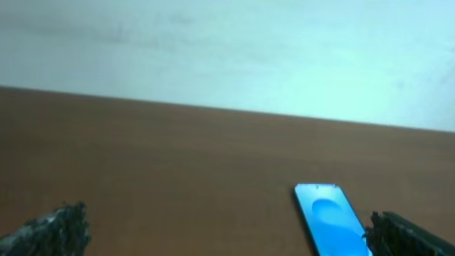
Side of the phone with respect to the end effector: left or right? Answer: right
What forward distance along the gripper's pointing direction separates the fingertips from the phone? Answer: about 8.6 inches
